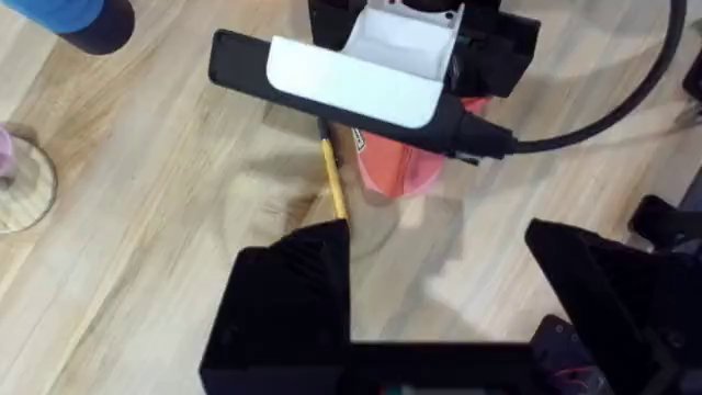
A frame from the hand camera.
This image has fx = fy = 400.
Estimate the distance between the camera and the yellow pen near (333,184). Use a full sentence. The distance between the lens and the yellow pen near (333,184) is 0.429m.
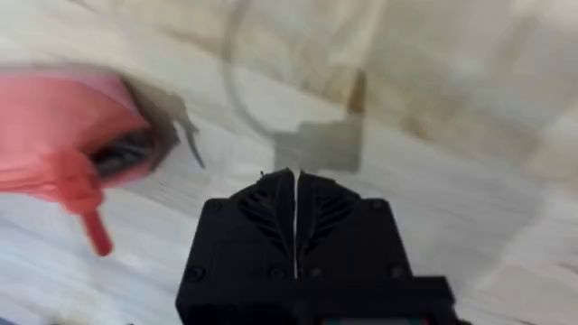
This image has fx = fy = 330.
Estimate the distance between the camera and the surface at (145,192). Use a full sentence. The distance between the lens and the surface at (145,192) is 0.265m.
